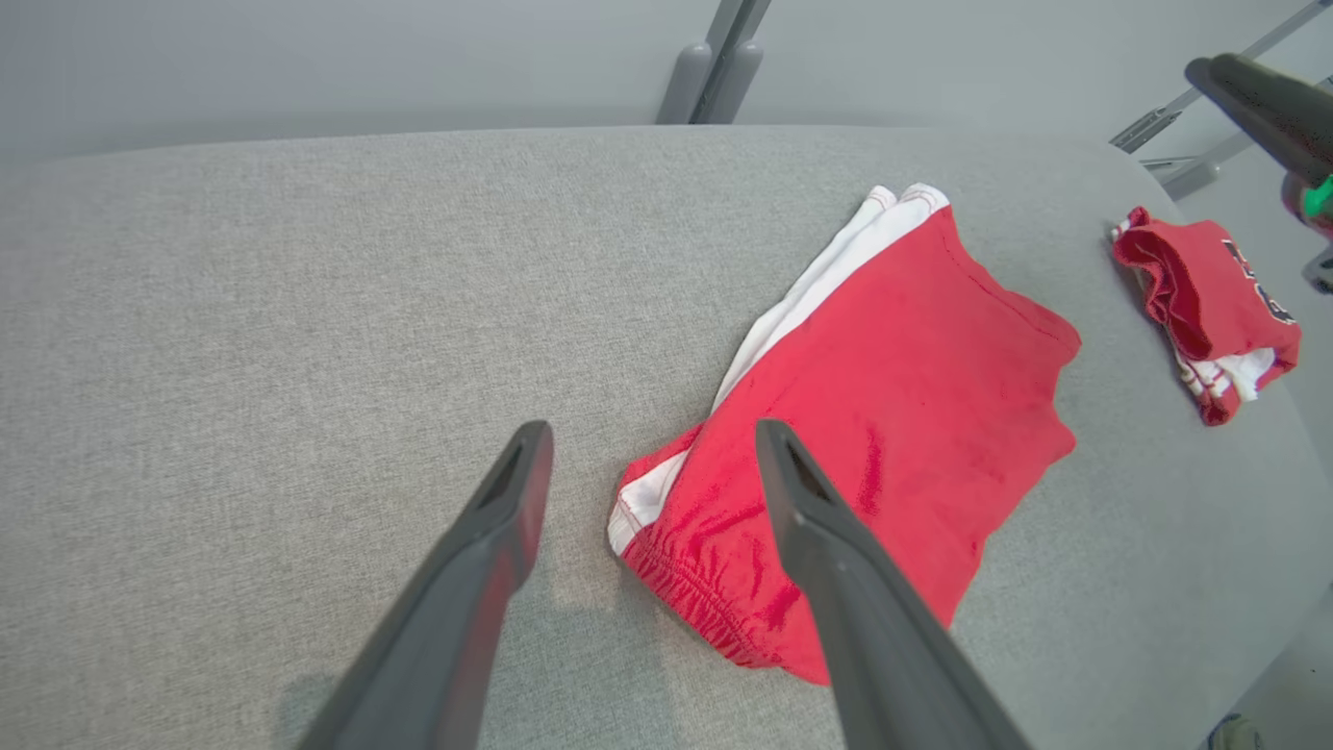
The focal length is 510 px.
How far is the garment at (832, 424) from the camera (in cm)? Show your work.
Physical span: about 16.0 cm
Edges: (741, 344), (980, 554)
Span in the image = sqrt((980 - 741)^2 + (554 - 344)^2) = 318 px
Depth = focal length * physical span / span in the image = 510 * 16.0 / 318 = 25.7 cm
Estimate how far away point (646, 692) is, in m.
0.210
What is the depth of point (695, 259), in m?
0.294
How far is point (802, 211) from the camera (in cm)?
33.2
